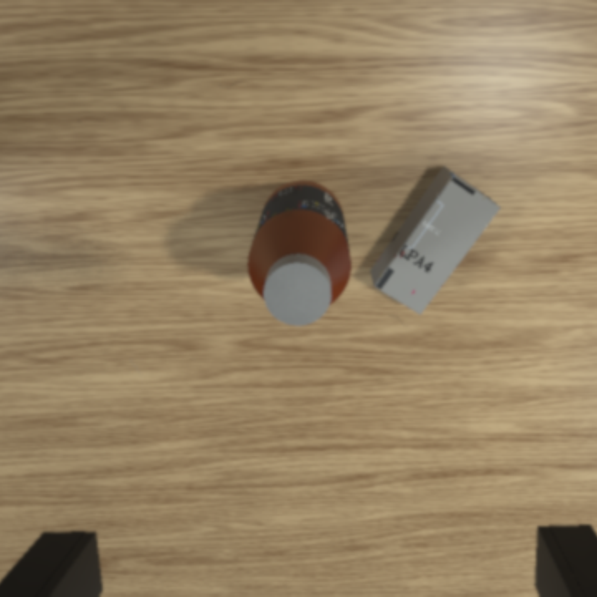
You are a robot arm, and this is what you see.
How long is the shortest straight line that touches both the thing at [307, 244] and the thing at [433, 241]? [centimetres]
2.8 cm
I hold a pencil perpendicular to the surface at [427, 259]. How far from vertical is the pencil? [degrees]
0 degrees
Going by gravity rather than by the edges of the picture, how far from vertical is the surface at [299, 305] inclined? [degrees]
90 degrees
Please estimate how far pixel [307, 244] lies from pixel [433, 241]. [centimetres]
10.8 cm
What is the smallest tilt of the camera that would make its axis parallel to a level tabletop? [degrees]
68 degrees
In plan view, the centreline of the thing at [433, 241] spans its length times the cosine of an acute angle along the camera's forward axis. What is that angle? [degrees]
28 degrees
